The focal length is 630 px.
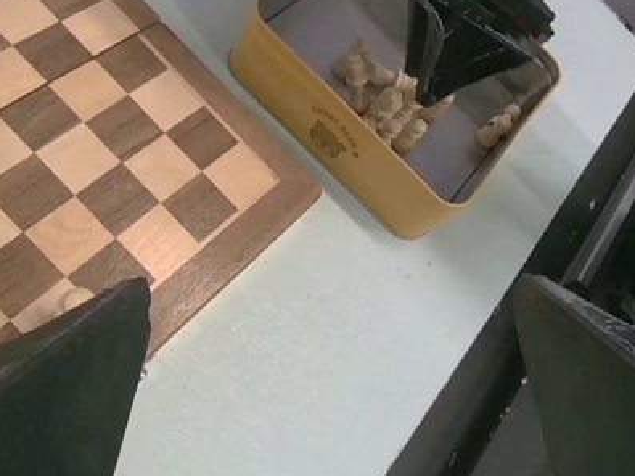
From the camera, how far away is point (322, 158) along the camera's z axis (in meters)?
0.412

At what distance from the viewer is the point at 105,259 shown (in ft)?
1.040

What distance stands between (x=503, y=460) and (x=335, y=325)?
0.134 metres

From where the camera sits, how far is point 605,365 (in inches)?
3.83

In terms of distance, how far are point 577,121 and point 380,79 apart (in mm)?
211

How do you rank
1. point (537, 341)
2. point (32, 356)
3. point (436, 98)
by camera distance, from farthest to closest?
point (436, 98), point (537, 341), point (32, 356)

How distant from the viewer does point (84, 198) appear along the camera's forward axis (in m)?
0.323

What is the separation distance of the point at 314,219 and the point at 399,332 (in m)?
0.089

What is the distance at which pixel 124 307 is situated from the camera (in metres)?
0.133

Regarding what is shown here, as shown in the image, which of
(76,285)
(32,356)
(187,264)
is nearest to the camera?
(32,356)

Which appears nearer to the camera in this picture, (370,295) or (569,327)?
(569,327)

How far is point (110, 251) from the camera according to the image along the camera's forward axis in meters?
0.319

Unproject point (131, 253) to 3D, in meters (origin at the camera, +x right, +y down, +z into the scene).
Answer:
(-0.095, 0.007, 0.323)

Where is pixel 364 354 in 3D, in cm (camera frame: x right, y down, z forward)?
(2.8, 7.0, 38.2)

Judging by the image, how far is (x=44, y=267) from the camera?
30.5 cm

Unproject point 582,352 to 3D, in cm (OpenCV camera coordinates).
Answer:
(4.5, 1.9, 10.6)

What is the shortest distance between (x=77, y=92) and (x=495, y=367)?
1.017 feet

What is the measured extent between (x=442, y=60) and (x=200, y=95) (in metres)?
0.144

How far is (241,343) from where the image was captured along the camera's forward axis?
355 mm

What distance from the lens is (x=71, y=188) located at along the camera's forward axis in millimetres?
322

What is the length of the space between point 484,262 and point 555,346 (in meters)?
0.330

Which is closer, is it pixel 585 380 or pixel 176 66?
pixel 585 380

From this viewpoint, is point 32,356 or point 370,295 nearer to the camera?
point 32,356
